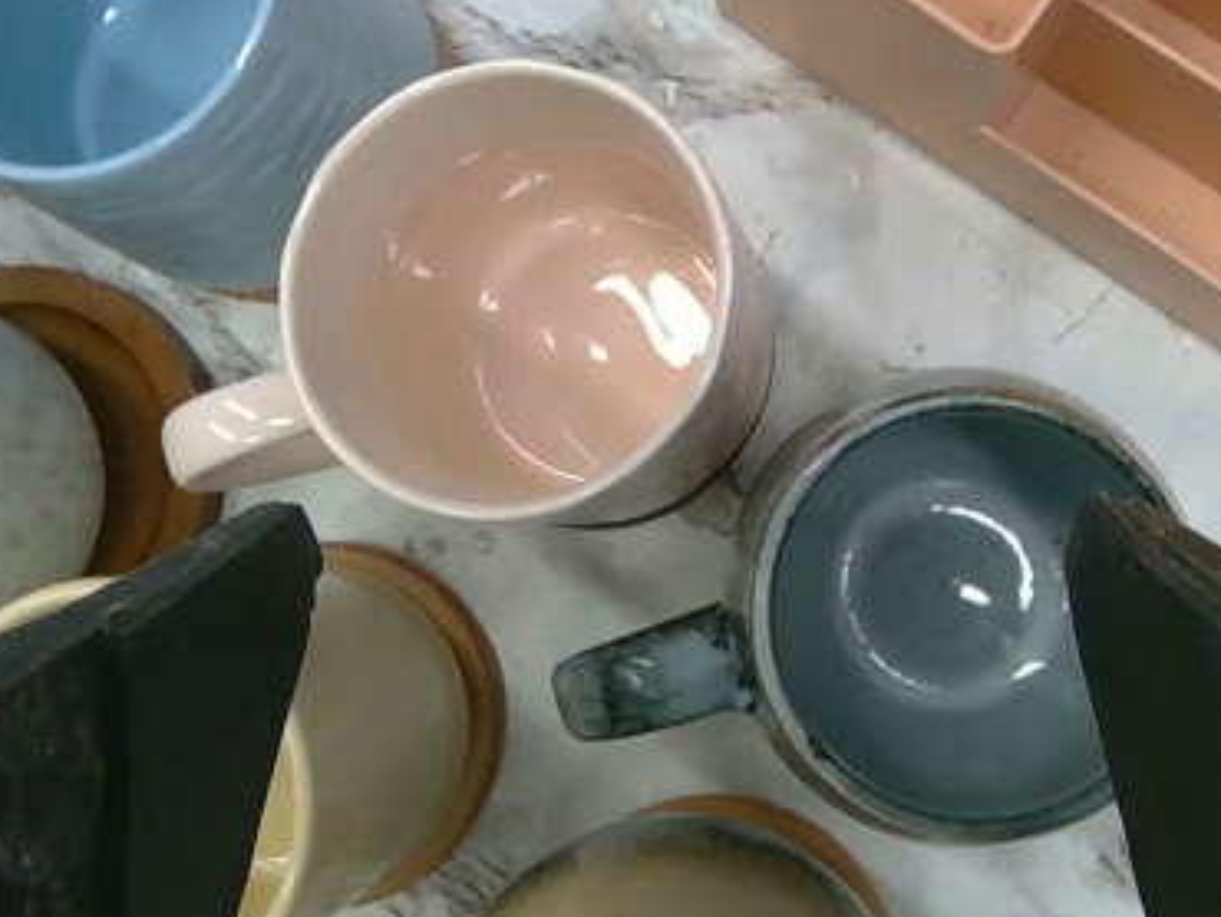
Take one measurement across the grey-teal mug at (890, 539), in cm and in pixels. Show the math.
Real size ≈ 7.7 cm
Edge pixels: (815, 791), (941, 374)
Apparent size = √((941 − 815)² + (791 − 374)²) = 436 px
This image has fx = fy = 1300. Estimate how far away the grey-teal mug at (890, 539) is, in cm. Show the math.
Distance = focal length × real size / apparent size = 1300 × 7.7 / 436 = 23.0 cm
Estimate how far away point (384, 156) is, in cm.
25.4
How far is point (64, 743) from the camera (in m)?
0.093
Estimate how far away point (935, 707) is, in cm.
24.8
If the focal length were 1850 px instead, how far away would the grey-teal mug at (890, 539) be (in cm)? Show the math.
Distance = focal length × real size / apparent size = 1850 × 7.7 / 436 = 32.7 cm
